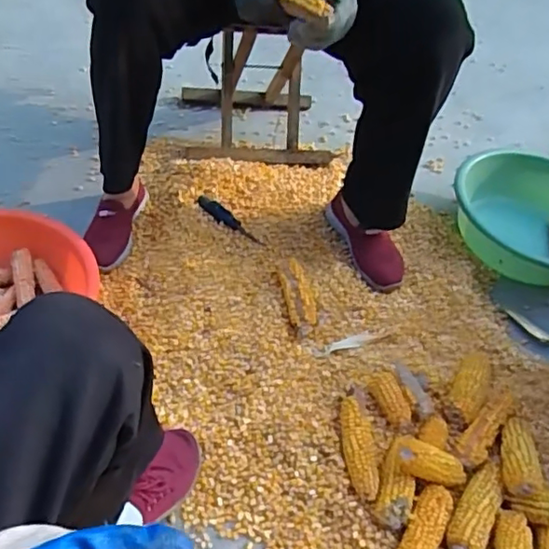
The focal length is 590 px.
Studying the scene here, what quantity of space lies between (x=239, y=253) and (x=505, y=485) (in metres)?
0.573

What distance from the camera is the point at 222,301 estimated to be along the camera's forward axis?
102.1cm

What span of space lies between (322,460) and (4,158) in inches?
36.81

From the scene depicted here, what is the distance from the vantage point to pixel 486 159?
51.87 inches

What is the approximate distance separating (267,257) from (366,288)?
19.1cm

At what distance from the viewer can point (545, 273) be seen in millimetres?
1209

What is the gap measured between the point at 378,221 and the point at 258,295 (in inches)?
10.41

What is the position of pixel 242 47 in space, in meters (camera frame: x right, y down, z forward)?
(-0.065, -0.453, 1.191)

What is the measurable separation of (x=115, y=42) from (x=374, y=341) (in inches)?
25.38

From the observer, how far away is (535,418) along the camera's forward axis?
39.05 inches

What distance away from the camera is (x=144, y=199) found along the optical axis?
3.833 ft

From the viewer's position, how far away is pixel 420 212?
4.288 feet

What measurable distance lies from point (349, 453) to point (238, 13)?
704 mm

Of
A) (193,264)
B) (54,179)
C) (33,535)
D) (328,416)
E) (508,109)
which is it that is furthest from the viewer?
(508,109)

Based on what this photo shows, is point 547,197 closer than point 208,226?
No

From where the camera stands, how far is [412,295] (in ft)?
3.722

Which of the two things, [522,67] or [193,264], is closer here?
[193,264]

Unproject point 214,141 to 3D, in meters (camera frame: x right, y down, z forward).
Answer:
(-0.139, -0.305, 1.358)

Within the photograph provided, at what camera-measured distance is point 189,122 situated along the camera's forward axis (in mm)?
1429

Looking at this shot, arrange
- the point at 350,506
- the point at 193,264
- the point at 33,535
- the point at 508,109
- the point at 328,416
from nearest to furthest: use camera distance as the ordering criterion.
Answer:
the point at 33,535, the point at 350,506, the point at 328,416, the point at 193,264, the point at 508,109

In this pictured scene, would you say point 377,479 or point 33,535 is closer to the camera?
point 33,535

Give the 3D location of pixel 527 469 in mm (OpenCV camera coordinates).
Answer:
(346, 270, 852)

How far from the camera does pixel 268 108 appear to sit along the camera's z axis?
4.853 feet
